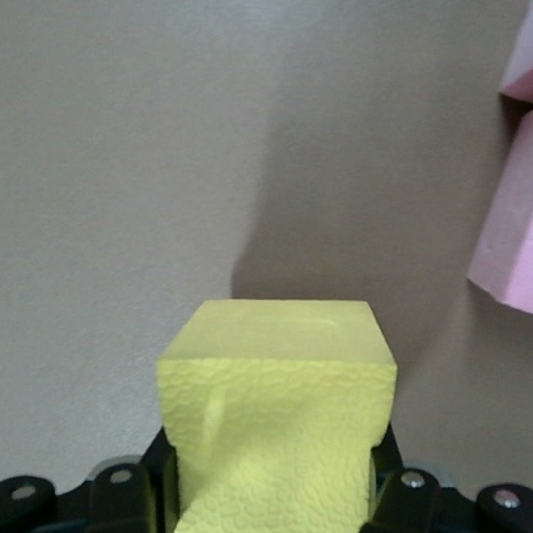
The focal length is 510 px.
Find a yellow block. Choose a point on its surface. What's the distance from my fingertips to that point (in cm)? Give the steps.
Where the fingertips would meet: pixel (280, 449), depth ≈ 16.4 cm
Yellow block: pixel (276, 389), depth ≈ 12.3 cm
Ahead = object depth − fingertip depth = 12.3 − 16.4 = -4.1 cm
Right of the fingertips ≈ 0.2 cm
Down from the fingertips ≈ -3.0 cm
Distance = √(ahead² + right² + down²) = √((-4.1)² + 0.2² + (-3.0)²) = 5.1 cm
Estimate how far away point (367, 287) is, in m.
0.196
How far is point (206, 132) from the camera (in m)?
0.190
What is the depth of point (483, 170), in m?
0.188
